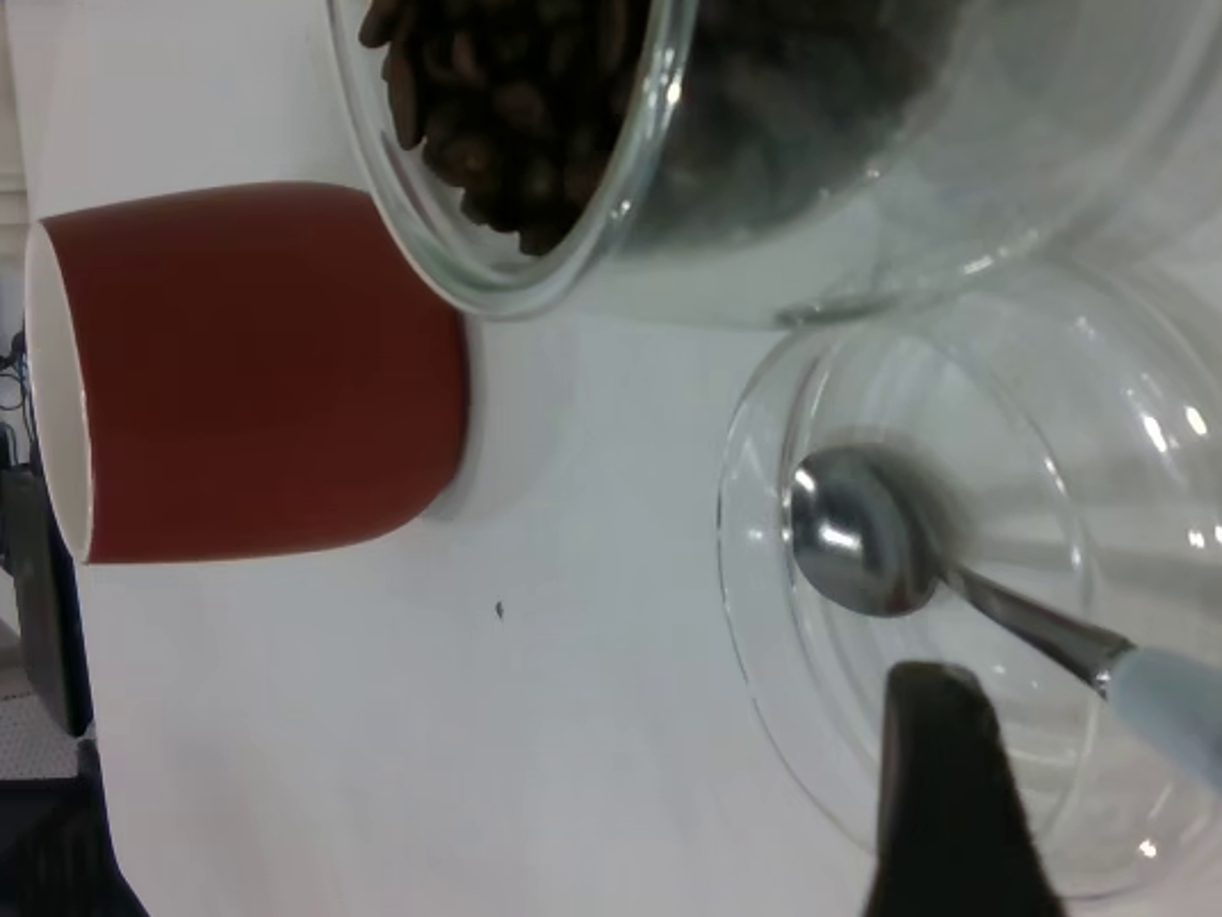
Q: For this photo, is the red cup at (249, 368) or the spoon at (872, 530) closer to the camera?
A: The spoon
Q: Across, is the red cup at (249, 368) bigger than 0.081 meters? (yes/no)
A: Yes
